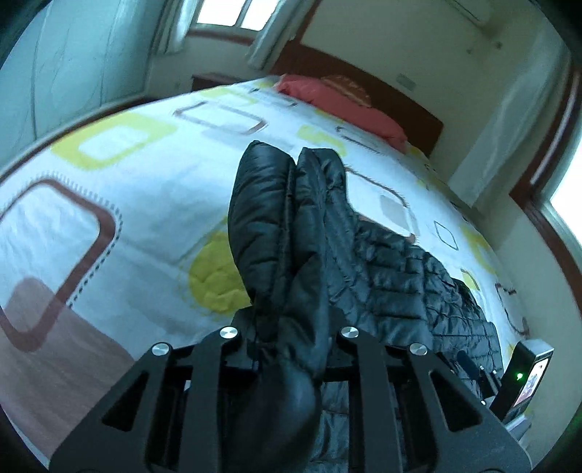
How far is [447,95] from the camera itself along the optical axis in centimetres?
125.9

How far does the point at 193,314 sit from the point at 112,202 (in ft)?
0.596

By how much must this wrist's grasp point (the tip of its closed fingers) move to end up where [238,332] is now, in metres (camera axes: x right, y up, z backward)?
(-0.019, 0.000, 0.055)

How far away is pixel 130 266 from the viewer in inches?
7.44

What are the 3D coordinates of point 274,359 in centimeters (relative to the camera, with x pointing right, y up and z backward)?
(-0.5, -4.4, -7.2)

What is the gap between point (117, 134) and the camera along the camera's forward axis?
309mm

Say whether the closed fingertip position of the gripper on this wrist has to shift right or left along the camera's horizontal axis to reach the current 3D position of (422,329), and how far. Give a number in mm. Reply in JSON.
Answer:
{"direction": "right", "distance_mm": 145}

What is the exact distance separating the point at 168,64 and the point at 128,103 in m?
0.529

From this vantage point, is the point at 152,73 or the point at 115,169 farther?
the point at 152,73

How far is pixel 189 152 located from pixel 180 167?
0.178ft

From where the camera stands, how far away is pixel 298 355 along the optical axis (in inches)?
2.77

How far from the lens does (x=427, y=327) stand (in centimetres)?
20.8

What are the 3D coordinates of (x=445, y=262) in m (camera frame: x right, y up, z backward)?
(0.372, -0.059, -0.442)

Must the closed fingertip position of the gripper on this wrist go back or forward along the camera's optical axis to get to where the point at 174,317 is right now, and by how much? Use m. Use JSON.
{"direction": "forward", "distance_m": 0.047}

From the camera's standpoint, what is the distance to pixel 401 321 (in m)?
0.205

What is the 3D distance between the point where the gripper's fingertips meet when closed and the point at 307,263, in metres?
0.036

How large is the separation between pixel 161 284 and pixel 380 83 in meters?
1.856

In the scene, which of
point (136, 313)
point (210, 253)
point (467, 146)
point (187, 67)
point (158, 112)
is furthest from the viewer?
point (187, 67)

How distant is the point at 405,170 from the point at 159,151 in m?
0.932

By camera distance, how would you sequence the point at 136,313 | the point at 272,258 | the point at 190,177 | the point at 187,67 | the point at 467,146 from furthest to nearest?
the point at 187,67, the point at 467,146, the point at 190,177, the point at 136,313, the point at 272,258

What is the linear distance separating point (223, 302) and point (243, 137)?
40.2 centimetres

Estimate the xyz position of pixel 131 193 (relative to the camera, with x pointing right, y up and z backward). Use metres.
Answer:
(-0.210, 0.059, -0.241)

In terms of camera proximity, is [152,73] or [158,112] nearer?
[158,112]

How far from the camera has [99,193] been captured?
0.709ft

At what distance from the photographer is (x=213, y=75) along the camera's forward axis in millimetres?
1390

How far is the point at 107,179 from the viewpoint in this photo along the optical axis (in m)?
0.236
